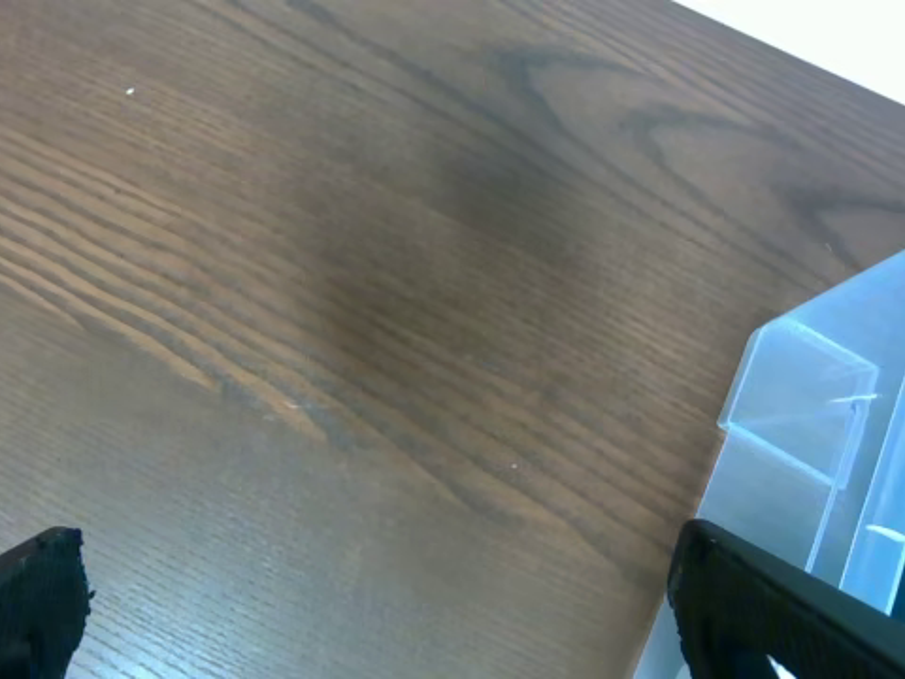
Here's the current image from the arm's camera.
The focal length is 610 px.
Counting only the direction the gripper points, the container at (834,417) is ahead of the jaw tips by 0.21 m.
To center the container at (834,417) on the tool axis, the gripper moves 0.26 m to the right and 0.11 m down.
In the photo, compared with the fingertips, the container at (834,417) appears higher.
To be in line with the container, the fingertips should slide 0.26 m to the right.
